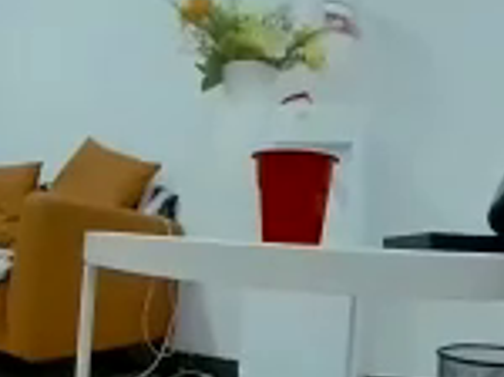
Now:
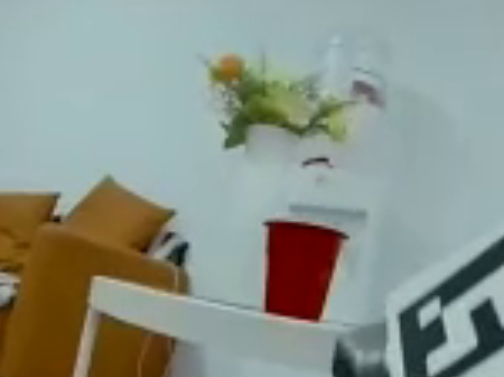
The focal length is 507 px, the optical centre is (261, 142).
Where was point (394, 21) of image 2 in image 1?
out of view
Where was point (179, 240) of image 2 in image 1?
[168, 193]
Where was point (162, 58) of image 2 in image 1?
[127, 6]
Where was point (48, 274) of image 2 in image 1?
[41, 243]
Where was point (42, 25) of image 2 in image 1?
out of view
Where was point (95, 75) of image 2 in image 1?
[62, 38]
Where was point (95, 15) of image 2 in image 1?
out of view
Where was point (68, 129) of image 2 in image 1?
[42, 96]
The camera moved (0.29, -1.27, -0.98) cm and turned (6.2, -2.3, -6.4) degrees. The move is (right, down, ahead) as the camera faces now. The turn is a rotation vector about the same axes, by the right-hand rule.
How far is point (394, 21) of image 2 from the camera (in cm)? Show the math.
Match in image 1: out of view, so can't triangulate
Depth by eye ~ 181.6 cm
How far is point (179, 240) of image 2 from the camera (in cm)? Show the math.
Match in image 1: (168, 193)
Lens distortion: small
Without the rotation = (168, 193) rotated by (-6.2, 2.3, 6.4) degrees = (179, 239)
Disparity in y = 239 - 240 = -1 px, too small to triangulate
Depth by eye ~ 176.0 cm
